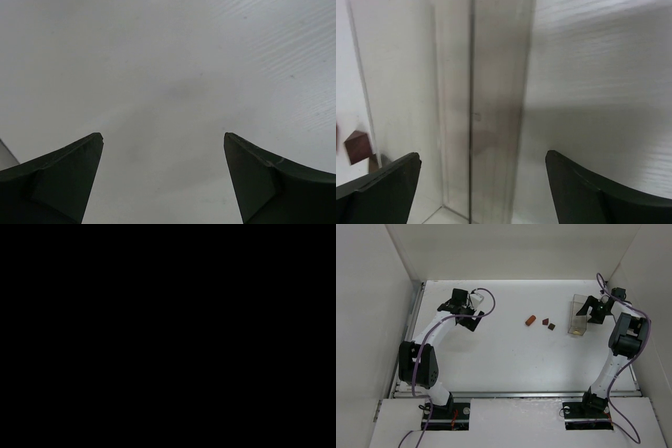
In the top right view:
### Could you estimate how far the dark block located at x=357, y=147 is from the fingertips of the gripper, in inches? Roughly is fine. Leave out the unit.
8

